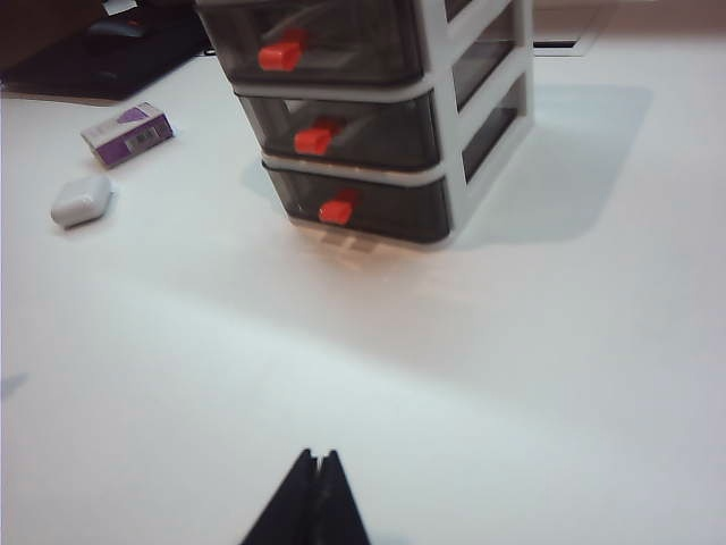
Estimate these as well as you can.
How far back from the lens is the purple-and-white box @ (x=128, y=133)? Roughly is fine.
0.51 meters.
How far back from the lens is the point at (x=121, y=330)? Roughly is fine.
0.33 meters.
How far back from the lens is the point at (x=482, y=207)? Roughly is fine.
0.34 meters.
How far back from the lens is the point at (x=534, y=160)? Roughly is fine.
0.36 meters.
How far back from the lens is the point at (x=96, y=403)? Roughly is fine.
0.29 meters.
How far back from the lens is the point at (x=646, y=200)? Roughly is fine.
0.30 meters.
